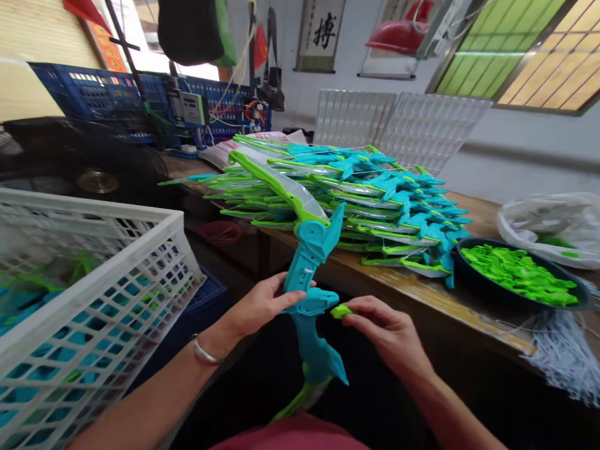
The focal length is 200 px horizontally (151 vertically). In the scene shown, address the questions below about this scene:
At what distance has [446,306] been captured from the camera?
0.483m

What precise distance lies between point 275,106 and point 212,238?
1.360m

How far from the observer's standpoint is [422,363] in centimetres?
23.7

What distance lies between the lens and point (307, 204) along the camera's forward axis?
297mm

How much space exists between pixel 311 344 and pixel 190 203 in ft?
5.346

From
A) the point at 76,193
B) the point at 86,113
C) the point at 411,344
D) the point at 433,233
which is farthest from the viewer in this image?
the point at 86,113

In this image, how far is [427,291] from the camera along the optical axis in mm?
522

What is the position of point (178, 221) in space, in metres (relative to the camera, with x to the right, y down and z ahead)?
(-0.318, -0.012, 0.529)

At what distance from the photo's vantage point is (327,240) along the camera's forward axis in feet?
0.978

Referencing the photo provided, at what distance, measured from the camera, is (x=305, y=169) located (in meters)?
0.478

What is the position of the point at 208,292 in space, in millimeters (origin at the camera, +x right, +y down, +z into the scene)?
(-344, 336, 751)

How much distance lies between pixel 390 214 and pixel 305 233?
1.148ft

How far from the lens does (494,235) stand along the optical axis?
854mm

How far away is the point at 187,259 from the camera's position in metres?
0.651

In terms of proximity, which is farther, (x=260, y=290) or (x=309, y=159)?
(x=309, y=159)

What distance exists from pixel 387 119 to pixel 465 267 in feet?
2.909

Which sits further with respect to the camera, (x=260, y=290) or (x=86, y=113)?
(x=86, y=113)

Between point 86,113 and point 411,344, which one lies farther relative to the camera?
point 86,113

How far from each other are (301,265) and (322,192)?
33.2 centimetres

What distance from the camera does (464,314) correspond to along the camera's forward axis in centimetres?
46.3

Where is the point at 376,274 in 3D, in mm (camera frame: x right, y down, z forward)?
(218, 186, 554)

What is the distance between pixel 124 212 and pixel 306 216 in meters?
0.541

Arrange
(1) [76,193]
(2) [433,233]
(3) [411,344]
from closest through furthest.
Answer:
(3) [411,344]
(2) [433,233]
(1) [76,193]
